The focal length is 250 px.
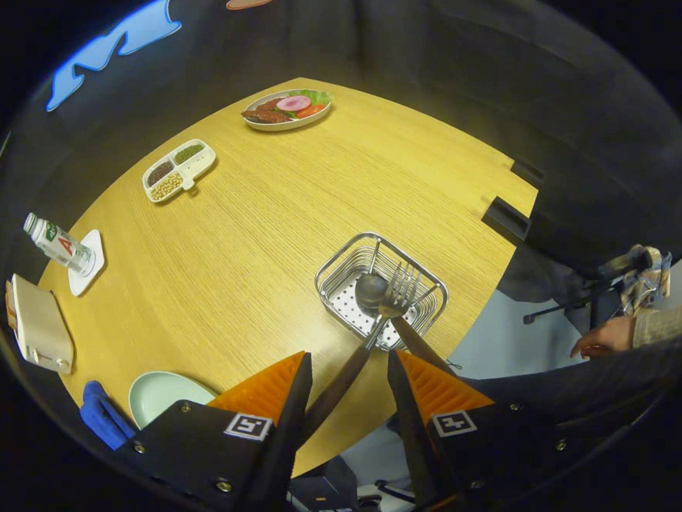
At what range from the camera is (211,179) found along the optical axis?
0.393m

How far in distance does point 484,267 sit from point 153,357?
0.452 metres

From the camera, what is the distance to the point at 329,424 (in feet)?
0.663

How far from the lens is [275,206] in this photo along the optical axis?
34.6 cm

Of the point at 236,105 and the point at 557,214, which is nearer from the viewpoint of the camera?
the point at 236,105

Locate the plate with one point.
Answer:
(157,393)

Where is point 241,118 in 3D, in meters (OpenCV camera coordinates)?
(-0.257, -0.399, 0.512)

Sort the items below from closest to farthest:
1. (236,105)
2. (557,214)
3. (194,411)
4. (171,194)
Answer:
(194,411)
(171,194)
(236,105)
(557,214)

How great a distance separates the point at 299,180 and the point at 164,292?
277 mm

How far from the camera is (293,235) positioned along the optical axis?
31.8 centimetres

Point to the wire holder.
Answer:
(345, 265)

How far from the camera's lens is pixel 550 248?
0.914 metres

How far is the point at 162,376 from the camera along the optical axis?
20.6 centimetres

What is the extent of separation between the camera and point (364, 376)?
22.7cm

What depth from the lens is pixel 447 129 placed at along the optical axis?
1.395ft

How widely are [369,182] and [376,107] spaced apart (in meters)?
0.306

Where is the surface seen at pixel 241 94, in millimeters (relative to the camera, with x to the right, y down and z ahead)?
(-307, -555, 563)

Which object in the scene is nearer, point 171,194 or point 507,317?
point 171,194

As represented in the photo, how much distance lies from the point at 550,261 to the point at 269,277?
1.431m
